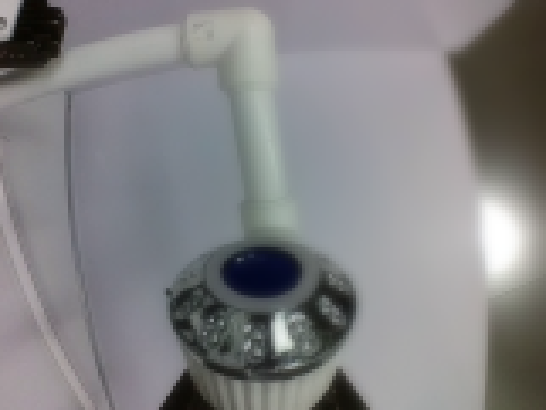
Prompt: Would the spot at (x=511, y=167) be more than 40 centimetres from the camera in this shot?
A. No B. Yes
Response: B

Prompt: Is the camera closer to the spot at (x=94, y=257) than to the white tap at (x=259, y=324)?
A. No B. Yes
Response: A

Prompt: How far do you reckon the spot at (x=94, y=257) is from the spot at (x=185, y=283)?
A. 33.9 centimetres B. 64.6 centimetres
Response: B

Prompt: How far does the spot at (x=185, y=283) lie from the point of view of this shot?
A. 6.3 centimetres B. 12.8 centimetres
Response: A

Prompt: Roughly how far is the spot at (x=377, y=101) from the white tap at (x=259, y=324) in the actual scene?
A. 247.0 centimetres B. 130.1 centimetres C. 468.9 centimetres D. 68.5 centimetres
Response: D

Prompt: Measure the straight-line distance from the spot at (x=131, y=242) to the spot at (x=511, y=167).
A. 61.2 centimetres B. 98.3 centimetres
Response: B

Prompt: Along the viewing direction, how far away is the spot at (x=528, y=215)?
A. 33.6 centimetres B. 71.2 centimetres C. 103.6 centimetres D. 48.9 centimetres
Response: B

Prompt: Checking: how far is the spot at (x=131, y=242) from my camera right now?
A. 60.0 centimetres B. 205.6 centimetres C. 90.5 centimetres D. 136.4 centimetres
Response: A

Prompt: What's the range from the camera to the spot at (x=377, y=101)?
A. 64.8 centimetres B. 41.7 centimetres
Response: A

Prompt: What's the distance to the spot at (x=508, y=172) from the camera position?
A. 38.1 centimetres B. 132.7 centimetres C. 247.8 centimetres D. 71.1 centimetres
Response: D

